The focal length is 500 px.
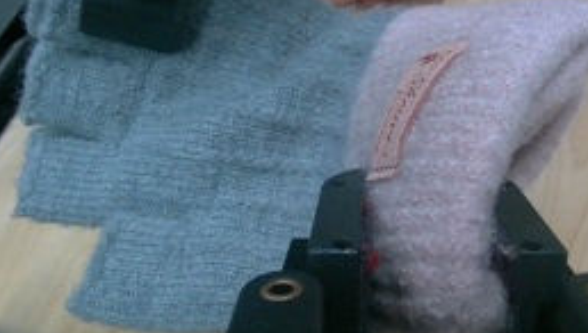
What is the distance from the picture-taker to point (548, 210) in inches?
8.22

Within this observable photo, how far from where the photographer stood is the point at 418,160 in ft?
0.303

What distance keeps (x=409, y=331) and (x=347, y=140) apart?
0.203 ft

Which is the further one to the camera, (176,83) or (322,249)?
(176,83)

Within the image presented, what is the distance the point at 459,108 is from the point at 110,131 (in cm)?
10.0

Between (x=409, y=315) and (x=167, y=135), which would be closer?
(x=409, y=315)

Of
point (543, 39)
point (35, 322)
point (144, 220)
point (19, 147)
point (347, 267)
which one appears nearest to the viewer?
point (347, 267)

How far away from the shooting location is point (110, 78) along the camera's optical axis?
0.479 feet

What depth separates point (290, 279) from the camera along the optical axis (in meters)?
0.071

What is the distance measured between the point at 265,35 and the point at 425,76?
64 millimetres

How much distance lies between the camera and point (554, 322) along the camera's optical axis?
2.60 inches

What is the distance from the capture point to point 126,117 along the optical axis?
0.494 feet

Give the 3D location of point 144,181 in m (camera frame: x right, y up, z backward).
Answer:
(-0.039, -0.004, -0.141)

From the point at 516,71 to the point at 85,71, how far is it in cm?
11.2

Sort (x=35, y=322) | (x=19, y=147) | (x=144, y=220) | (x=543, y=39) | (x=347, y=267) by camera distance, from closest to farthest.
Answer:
(x=347, y=267)
(x=543, y=39)
(x=144, y=220)
(x=35, y=322)
(x=19, y=147)

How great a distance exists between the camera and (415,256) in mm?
83

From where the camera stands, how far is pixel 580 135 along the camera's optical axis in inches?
8.58

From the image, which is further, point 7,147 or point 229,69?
point 7,147

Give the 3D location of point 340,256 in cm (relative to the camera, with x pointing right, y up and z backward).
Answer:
(0.7, -1.3, -7.3)

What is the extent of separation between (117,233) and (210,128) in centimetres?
3.9

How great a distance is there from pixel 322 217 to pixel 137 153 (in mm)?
77

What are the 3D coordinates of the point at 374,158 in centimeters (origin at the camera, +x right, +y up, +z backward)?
(1.7, 0.2, -10.0)

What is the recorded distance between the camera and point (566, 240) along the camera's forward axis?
199 mm
